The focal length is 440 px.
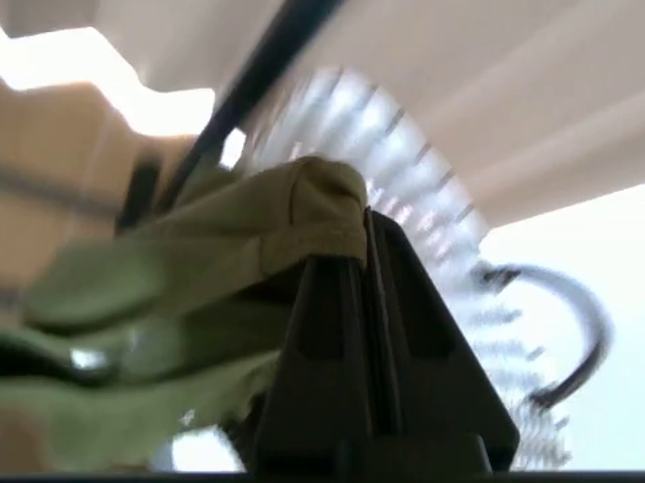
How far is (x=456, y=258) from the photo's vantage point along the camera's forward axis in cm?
45.8

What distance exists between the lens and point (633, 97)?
0.58m

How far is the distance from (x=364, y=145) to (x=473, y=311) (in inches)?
8.38

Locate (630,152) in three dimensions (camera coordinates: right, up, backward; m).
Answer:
(0.481, 0.139, -0.670)

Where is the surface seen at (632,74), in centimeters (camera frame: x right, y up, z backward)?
(40.0, 21.6, -55.5)

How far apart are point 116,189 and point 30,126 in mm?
141

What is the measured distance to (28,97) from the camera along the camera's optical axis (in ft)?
2.06

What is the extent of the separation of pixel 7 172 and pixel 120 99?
0.656 feet

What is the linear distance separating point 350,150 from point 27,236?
46.6 cm

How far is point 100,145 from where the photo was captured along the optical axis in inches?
26.53

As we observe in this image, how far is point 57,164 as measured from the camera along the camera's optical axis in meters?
0.64

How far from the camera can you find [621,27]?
0.50 metres

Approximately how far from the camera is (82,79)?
0.67 m

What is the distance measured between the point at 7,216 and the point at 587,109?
82.4 cm

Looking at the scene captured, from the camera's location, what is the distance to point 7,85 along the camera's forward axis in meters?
0.62

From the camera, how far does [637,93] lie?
576mm

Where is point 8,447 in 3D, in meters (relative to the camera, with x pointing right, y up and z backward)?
(-0.385, -0.254, -0.533)
